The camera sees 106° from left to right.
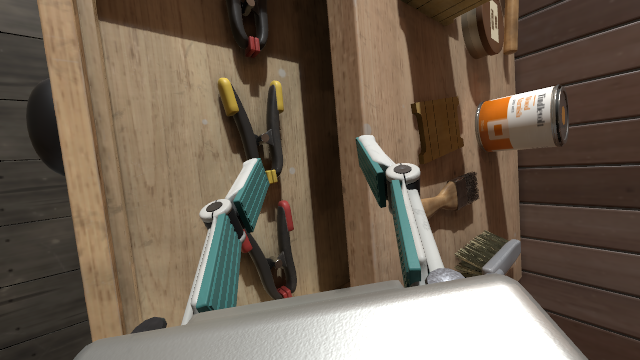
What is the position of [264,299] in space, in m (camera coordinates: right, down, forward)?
(-0.087, 0.187, 0.379)

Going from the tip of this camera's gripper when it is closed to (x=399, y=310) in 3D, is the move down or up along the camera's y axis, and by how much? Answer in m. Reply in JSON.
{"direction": "down", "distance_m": 0.031}

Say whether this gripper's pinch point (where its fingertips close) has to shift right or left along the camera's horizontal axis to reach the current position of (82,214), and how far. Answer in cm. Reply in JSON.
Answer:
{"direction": "left", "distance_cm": 16.8}

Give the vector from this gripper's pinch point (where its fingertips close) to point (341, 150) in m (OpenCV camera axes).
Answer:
(0.035, -0.033, 0.150)

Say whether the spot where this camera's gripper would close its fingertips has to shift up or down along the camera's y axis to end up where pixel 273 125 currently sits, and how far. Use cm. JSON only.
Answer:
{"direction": "up", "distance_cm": 7.6}

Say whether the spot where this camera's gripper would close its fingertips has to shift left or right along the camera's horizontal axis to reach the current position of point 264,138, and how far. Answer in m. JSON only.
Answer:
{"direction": "left", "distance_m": 0.074}

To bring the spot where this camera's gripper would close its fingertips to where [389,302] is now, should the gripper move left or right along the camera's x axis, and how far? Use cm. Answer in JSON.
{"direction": "right", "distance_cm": 2.0}

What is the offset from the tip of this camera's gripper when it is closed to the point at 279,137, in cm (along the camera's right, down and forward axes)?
(-5.5, -5.9, 19.8)

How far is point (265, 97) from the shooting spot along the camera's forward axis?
0.381 metres

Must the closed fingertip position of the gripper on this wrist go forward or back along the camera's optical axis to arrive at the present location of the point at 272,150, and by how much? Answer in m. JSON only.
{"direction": "forward", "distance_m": 0.199}

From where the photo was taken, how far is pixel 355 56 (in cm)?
28.6

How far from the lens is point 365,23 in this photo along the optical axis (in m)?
0.288

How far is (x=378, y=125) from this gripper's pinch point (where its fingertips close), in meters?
0.164

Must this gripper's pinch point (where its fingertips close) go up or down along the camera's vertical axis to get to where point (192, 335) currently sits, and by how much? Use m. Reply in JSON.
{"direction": "down", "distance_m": 0.038}

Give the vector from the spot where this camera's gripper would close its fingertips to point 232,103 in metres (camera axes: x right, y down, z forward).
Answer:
(-0.111, -0.097, 0.154)

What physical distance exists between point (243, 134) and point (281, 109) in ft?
0.237

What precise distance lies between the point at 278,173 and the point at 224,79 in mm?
147

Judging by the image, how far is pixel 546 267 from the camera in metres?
0.649

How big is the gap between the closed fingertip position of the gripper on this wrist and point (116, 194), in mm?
175

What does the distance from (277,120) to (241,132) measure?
58 mm
